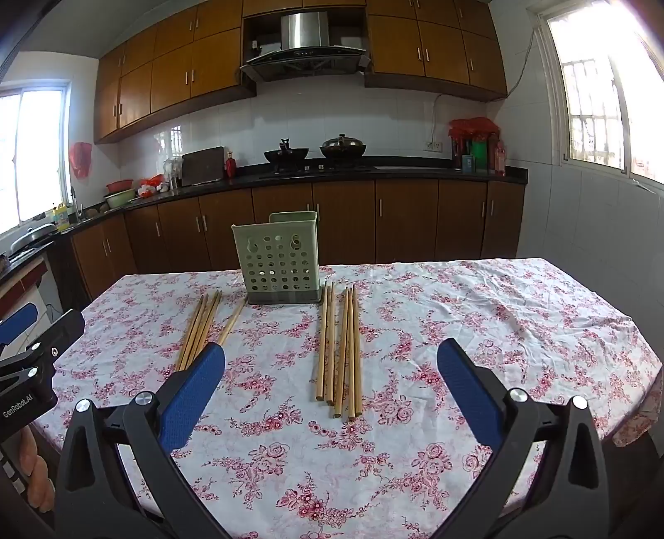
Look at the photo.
Prompt: What distance separates the spot at pixel (399, 77) from the camera?
Response: roughly 1.33 m

Prompt: What is the distance between the camera and the spot at pixel (350, 229)?
Response: roughly 1.51 m

Prompt: From the camera, how far is the spot at pixel (259, 220)?
Response: roughly 1.48 m

Prompt: What depth would a depth sensor at the camera report for the spot at pixel (153, 331)?
Response: roughly 0.34 m

Prompt: Check whether the distance from the camera to the spot at pixel (132, 273) is below 4 m.
Response: yes

Prompt: Give the range difference of the spot at pixel (242, 210) relative to the spot at pixel (201, 361).
Response: roughly 1.36 m

